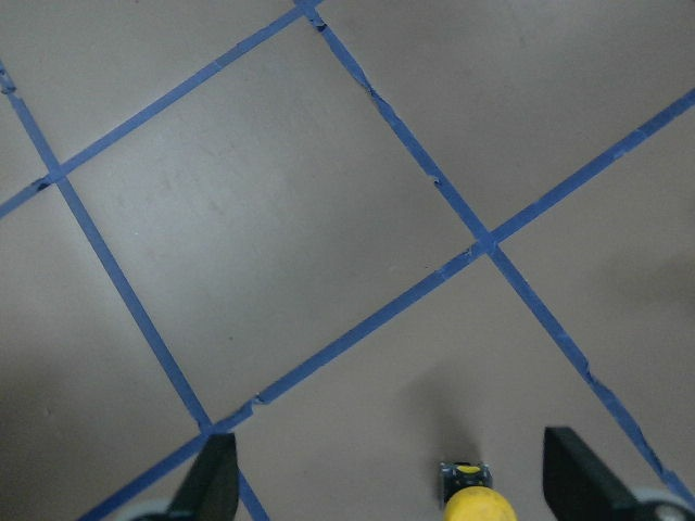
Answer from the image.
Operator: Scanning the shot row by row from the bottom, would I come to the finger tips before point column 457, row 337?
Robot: yes
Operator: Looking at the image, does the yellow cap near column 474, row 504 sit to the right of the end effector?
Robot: yes
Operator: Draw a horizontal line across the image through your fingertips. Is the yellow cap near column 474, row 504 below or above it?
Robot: below
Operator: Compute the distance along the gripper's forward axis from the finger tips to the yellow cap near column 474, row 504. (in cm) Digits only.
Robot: 14.6
